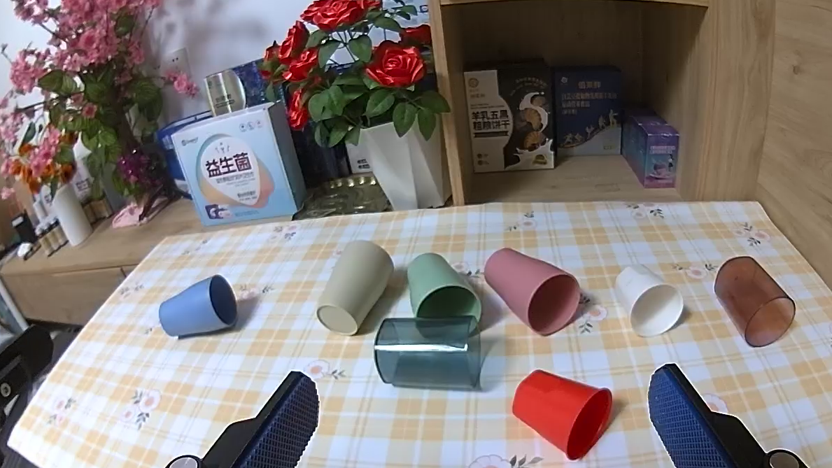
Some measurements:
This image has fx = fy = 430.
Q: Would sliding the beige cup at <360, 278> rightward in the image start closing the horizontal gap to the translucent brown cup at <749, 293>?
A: Yes.
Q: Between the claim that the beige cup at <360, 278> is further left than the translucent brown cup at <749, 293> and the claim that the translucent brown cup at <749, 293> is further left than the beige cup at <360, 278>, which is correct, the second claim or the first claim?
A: The first claim.
